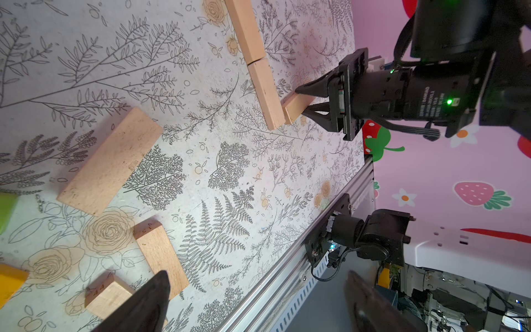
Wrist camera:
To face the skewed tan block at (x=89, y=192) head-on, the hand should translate 5 inches to the left and 0 inches up.
